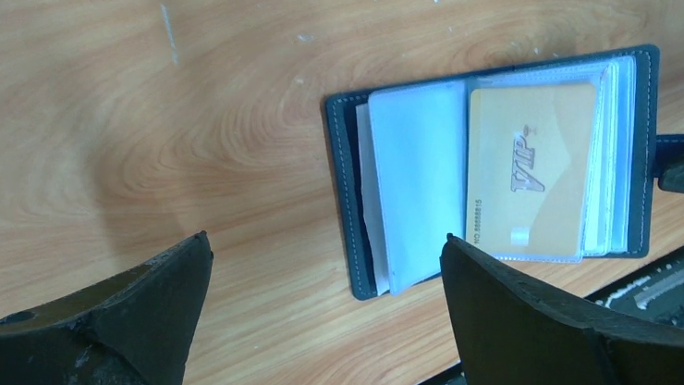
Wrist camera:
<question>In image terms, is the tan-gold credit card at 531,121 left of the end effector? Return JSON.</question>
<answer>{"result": false}</answer>
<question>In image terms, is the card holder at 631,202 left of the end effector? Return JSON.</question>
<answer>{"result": false}</answer>
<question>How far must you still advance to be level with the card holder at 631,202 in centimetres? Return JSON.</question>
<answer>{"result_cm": 3.8}</answer>
